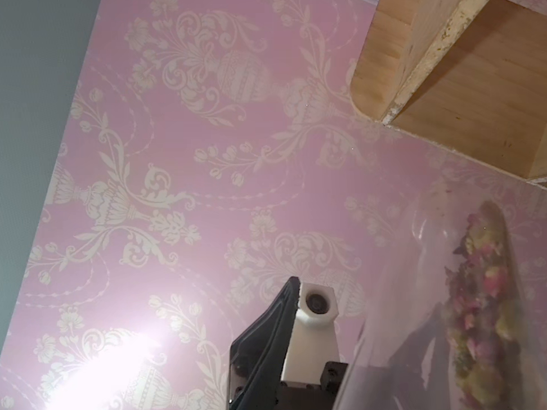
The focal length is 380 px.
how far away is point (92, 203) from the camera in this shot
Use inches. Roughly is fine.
28 in

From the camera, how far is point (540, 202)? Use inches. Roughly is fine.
24 in

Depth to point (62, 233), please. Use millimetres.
730 mm

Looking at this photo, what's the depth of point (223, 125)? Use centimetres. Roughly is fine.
69 cm

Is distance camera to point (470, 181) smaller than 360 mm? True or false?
false

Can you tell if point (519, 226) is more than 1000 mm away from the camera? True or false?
false

